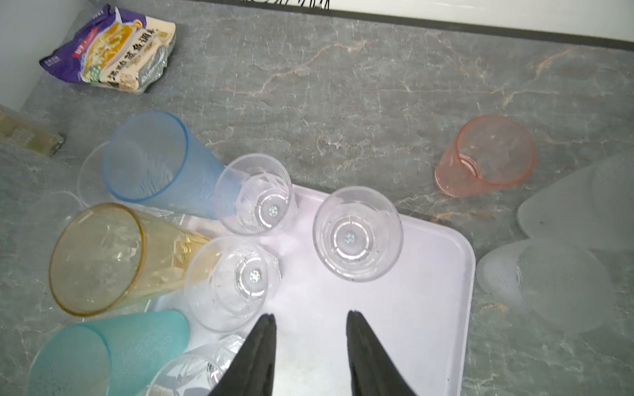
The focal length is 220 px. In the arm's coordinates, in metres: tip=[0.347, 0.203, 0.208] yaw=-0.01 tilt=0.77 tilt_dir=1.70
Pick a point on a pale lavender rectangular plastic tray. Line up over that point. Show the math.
Pale lavender rectangular plastic tray: pixel (414, 306)
Where the gripper would land: (331, 288)
Gap right in the picture ≈ 0.099 m
Gap up in the picture ≈ -0.017 m
Picture right, in the arm's axes = (cos(yaw), sin(yaw)) = (cos(-0.01), sin(-0.01)) = (1.000, -0.010)
Picture up, in the arm's axes = (-sin(yaw), cos(yaw)) = (0.010, 1.000)
Move = gap right × picture right + gap up × picture up = 0.099 × (1.000, -0.010) + (-0.017) × (0.010, 1.000) = (0.099, -0.018) m
Target = tip + move = (0.347, 0.203) + (0.099, -0.018) = (0.446, 0.185) m
Distance to move = √(0.099² + (-0.018)²) = 0.101 m
Lined up to begin with (within 0.02 m)? 0.101 ≥ 0.02, so no
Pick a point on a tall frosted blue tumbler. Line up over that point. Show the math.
Tall frosted blue tumbler: pixel (104, 356)
Where the gripper would land: (331, 288)
Gap right in the picture ≈ -0.184 m
Gap up in the picture ≈ -0.046 m
Picture right, in the arm's axes = (cos(yaw), sin(yaw)) = (cos(-0.01), sin(-0.01)) = (1.000, -0.010)
Picture up, in the arm's axes = (-sin(yaw), cos(yaw)) = (0.010, 1.000)
Move = gap right × picture right + gap up × picture up = -0.184 × (1.000, -0.010) + (-0.046) × (0.010, 1.000) = (-0.184, -0.044) m
Target = tip + move = (0.347, 0.203) + (-0.184, -0.044) = (0.163, 0.159) m
Distance to move = √((-0.184)² + (-0.044)²) = 0.189 m
Lined up to begin with (within 0.02 m)? 0.189 ≥ 0.02, so no
